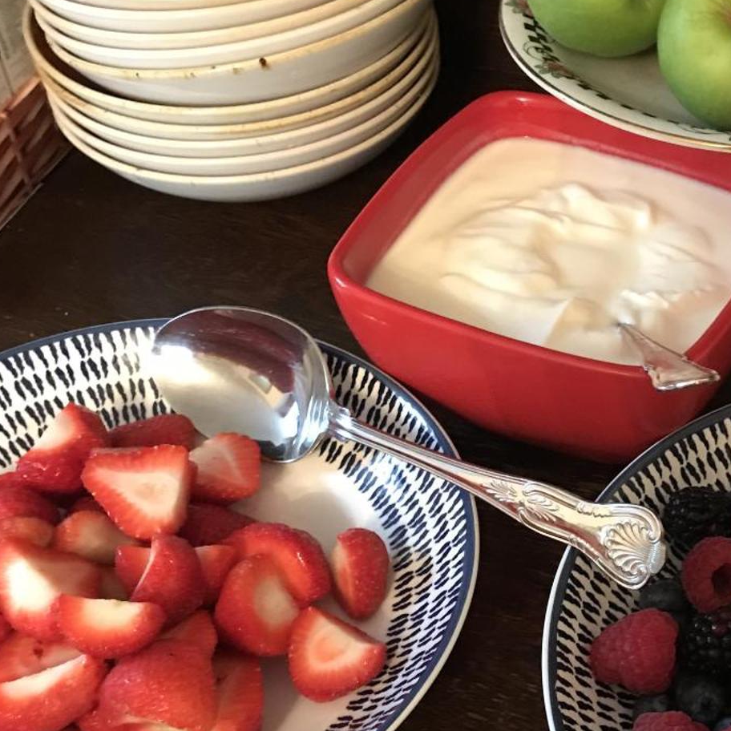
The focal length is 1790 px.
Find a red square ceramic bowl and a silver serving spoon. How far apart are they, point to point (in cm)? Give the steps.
Red square ceramic bowl: pixel (533, 369), depth ≈ 69.2 cm
Silver serving spoon: pixel (304, 412), depth ≈ 72.5 cm
Gap across the image ≈ 9.4 cm
Depth gap = 72.5 − 69.2 = 3.3 cm
Total distance = √(gap across the image² + depth gap²) = √(9.4² + 3.3²) = 10.0 cm
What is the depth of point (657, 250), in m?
0.751
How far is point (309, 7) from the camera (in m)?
0.792
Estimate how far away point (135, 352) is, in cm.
76.6
